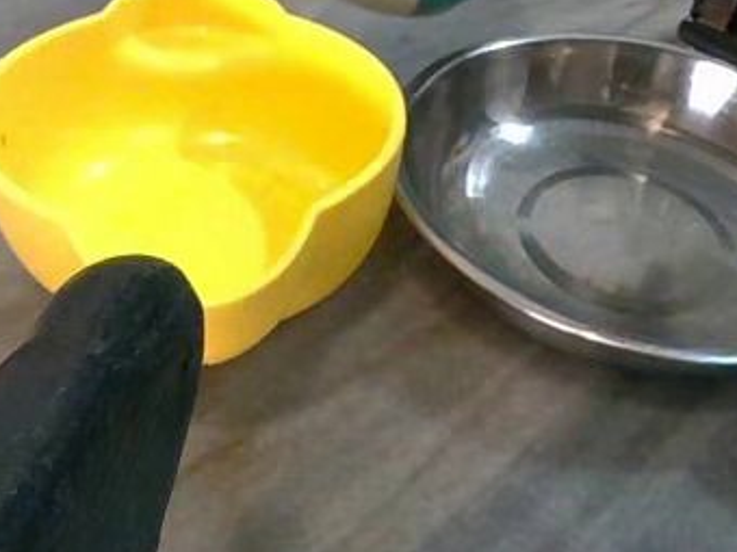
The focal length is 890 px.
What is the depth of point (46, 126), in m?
0.244
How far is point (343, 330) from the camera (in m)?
0.251
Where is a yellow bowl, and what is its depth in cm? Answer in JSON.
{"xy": [196, 126], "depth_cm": 27.4}
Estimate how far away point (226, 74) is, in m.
0.273
